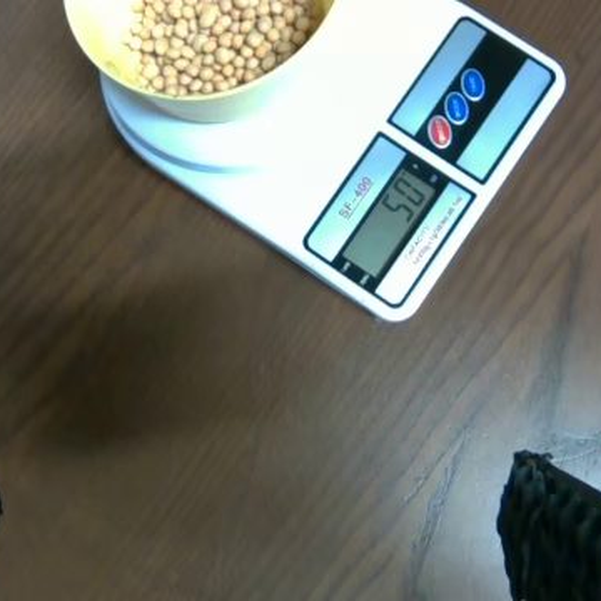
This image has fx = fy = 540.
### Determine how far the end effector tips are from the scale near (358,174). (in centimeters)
About 19.5 cm

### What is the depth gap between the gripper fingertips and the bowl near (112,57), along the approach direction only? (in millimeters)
About 189 mm

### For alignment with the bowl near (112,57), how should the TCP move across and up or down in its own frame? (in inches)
Left by 2.4 in, up by 2.5 in

